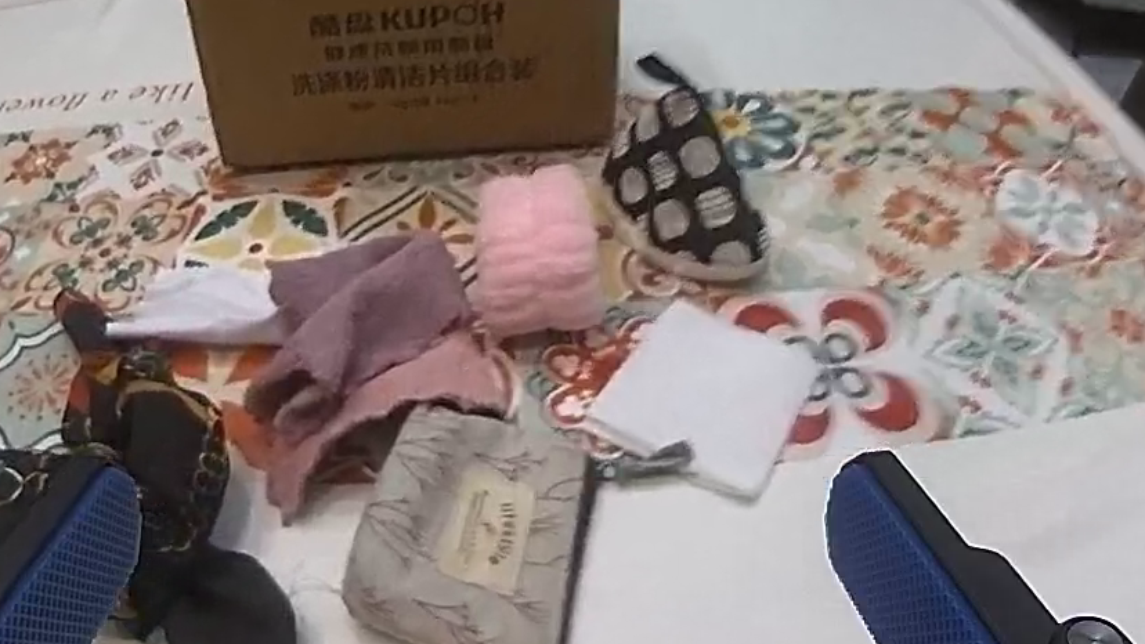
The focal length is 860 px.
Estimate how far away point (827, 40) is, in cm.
60.5
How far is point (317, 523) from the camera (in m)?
0.312
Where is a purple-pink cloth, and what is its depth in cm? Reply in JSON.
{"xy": [367, 354], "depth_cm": 34.5}
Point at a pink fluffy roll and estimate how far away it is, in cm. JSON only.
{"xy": [535, 253], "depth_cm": 35.7}
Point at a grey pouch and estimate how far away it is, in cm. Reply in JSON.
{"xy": [470, 541], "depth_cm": 28.1}
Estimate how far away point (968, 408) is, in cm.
32.8
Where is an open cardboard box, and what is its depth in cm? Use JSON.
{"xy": [408, 15], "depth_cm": 44.0}
